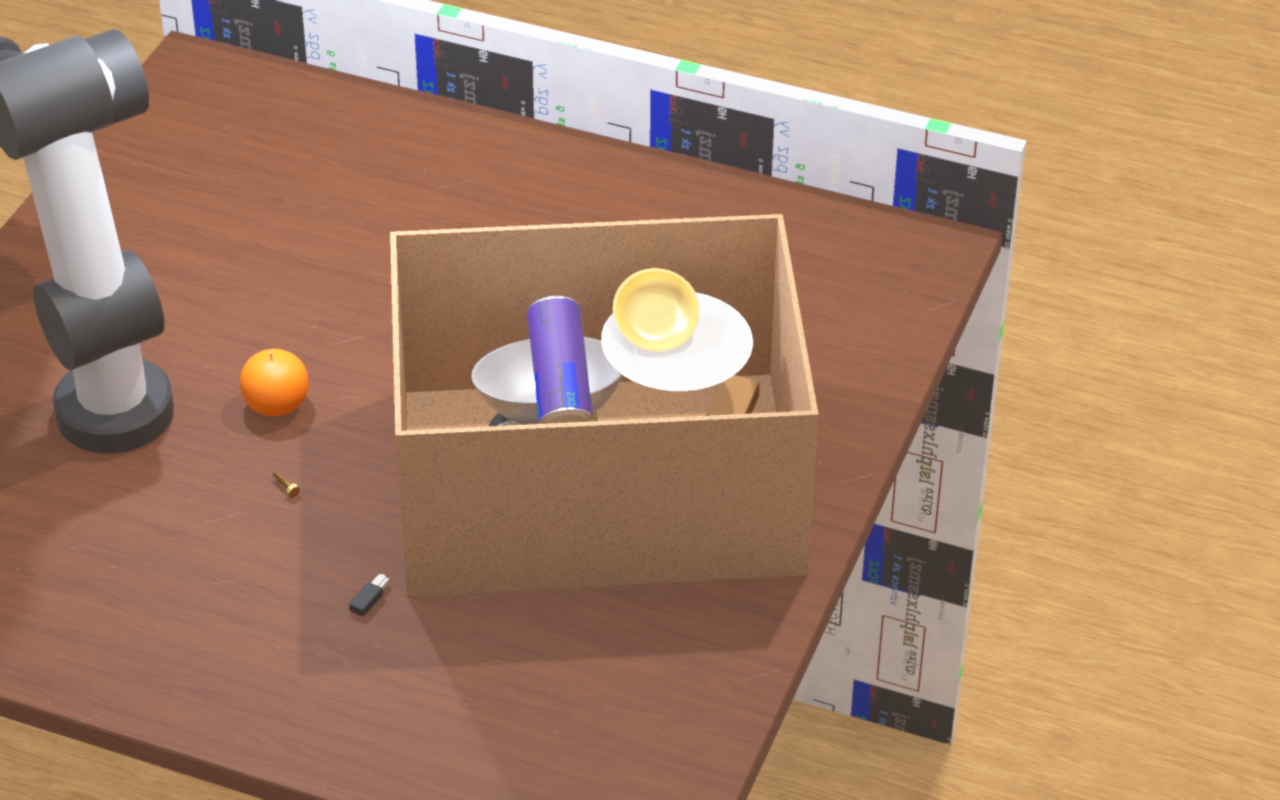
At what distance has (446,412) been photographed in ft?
10.180

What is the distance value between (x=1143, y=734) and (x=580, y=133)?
3.847 ft

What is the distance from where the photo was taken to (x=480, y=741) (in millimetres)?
2774

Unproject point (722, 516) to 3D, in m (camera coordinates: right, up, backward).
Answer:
(0.081, -0.114, -2.870)

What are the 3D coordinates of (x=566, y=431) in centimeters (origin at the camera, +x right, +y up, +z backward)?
(-6.9, -3.0, -277.6)

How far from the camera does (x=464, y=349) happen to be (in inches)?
121.66

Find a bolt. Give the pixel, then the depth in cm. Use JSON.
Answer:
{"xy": [291, 488], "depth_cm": 300.3}

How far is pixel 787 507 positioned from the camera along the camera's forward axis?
9.412 feet

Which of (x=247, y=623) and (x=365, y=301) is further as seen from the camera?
(x=365, y=301)

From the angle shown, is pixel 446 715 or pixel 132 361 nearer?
pixel 446 715

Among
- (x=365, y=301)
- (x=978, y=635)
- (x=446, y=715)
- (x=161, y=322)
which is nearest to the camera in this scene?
(x=446, y=715)

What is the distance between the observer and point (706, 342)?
2.982 m

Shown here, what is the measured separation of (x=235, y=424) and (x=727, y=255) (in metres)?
0.548

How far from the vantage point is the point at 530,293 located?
304.5 centimetres

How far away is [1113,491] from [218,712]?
72.97 inches

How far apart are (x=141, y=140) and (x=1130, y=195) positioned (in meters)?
1.931

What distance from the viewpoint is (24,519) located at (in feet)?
9.800

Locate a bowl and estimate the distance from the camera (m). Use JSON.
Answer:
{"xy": [656, 310], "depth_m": 2.991}

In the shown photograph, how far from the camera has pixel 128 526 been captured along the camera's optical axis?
2.981 metres
